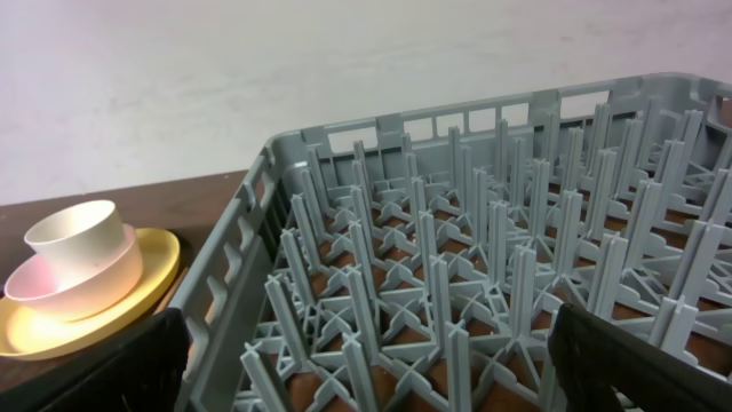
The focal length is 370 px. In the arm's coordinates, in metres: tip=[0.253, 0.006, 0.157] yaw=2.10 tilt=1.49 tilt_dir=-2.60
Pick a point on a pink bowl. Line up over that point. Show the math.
Pink bowl: at (62, 301)
Going straight down, the gripper lands: below the picture
Gap right in the picture ≈ -0.307 m
Gap up in the picture ≈ 0.185 m
Picture right, in the arm's axes = (cos(yaw), sin(yaw)) = (cos(2.10), sin(2.10)) = (-0.505, 0.863)
Picture up, in the arm's axes = (-sin(yaw), cos(yaw)) = (-0.863, -0.505)
Move = gap right × picture right + gap up × picture up = -0.307 × (-0.505, 0.863) + 0.185 × (-0.863, -0.505) = (-0.005, -0.358) m
New position = tip + move = (0.253, 0.006) + (-0.005, -0.358) = (0.248, -0.352) m
Distance to move = √((-0.005)² + (-0.358)²) = 0.358 m
Lined up before moving (within 0.02 m)? 0.358 ≥ 0.02, so no
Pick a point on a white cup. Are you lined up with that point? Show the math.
White cup: at (77, 238)
Going straight down, the gripper lands: below the picture
Gap right in the picture ≈ -0.279 m
Gap up in the picture ≈ 0.210 m
Picture right, in the arm's axes = (cos(yaw), sin(yaw)) = (cos(2.10), sin(2.10)) = (-0.505, 0.863)
Picture up, in the arm's axes = (-sin(yaw), cos(yaw)) = (-0.863, -0.505)
Move = gap right × picture right + gap up × picture up = -0.279 × (-0.505, 0.863) + 0.210 × (-0.863, -0.505) = (-0.040, -0.347) m
New position = tip + move = (0.253, 0.006) + (-0.040, -0.347) = (0.213, -0.341) m
Distance to move = √((-0.040)² + (-0.347)²) = 0.349 m
Lined up (within 0.02 m)? 0.349 ≥ 0.02, so no
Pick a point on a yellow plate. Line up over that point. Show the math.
Yellow plate: at (37, 338)
Going straight down, the gripper lands: below the picture
Gap right in the picture ≈ -0.347 m
Gap up in the picture ≈ 0.177 m
Picture right, in the arm's axes = (cos(yaw), sin(yaw)) = (cos(2.10), sin(2.10)) = (-0.505, 0.863)
Picture up, in the arm's axes = (-sin(yaw), cos(yaw)) = (-0.863, -0.505)
Move = gap right × picture right + gap up × picture up = -0.347 × (-0.505, 0.863) + 0.177 × (-0.863, -0.505) = (0.022, -0.389) m
New position = tip + move = (0.253, 0.006) + (0.022, -0.389) = (0.275, -0.383) m
Distance to move = √(0.022² + (-0.389)²) = 0.390 m
Lined up before moving (within 0.02 m)? 0.390 ≥ 0.02, so no
